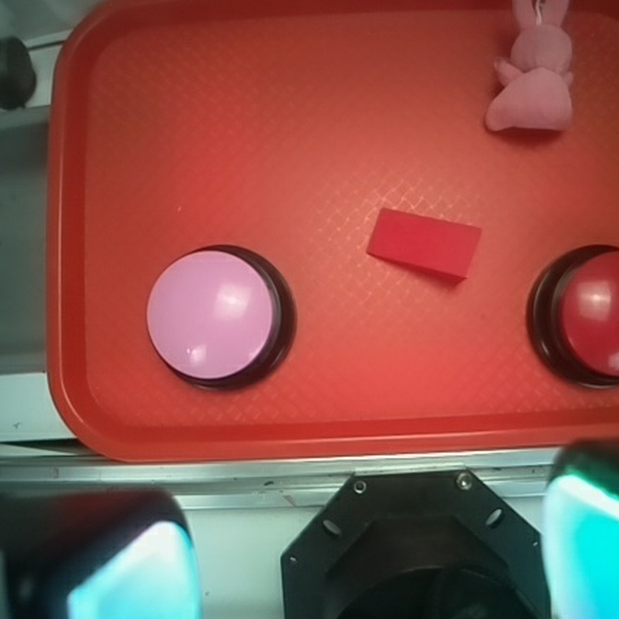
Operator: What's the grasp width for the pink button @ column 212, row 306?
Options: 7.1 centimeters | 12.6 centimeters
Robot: 7.1 centimeters
